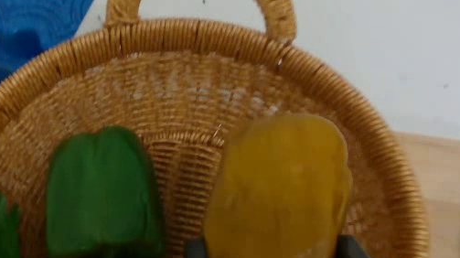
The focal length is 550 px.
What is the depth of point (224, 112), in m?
0.371
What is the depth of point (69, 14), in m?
0.509
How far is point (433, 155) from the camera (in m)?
0.369
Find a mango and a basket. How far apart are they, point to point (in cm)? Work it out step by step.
Mango: at (281, 213), depth ≈ 17.6 cm
Basket: at (381, 167), depth ≈ 30.1 cm
Difference in the image plane ≈ 8.0 cm
Depth difference = 30.1 - 17.6 = 12.5 cm
Straight-line distance = √(difference in the image plane² + depth difference²) = √(8.0² + 12.5²) = 14.8 cm
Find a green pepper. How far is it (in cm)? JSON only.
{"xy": [102, 204], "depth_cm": 30.9}
